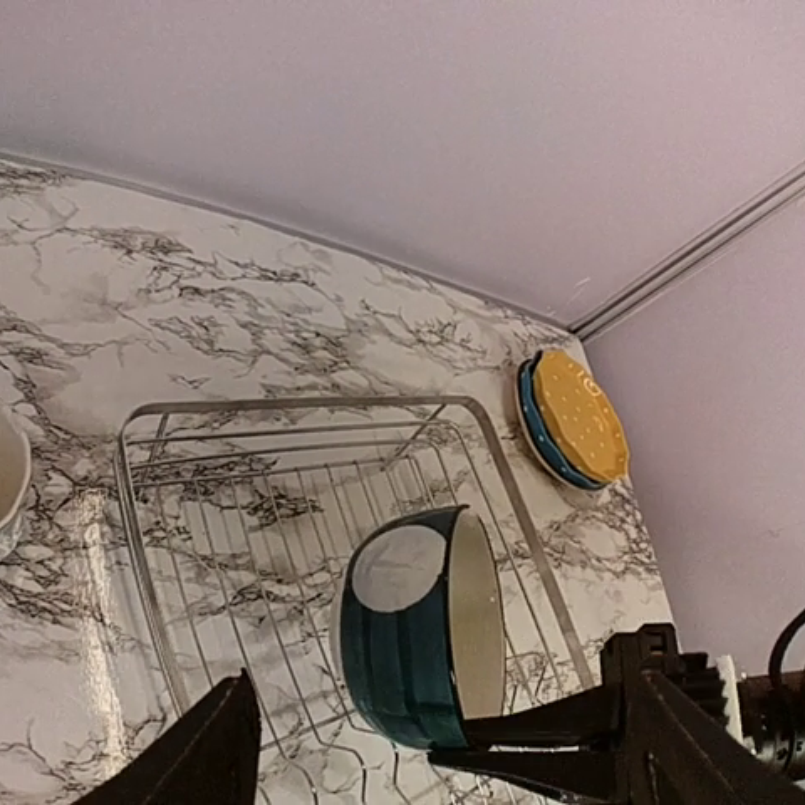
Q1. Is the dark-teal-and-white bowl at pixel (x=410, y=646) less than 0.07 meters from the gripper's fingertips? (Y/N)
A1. N

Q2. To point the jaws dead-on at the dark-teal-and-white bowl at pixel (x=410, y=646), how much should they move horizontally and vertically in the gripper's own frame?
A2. left: 0.011 meters, down: 0.071 meters

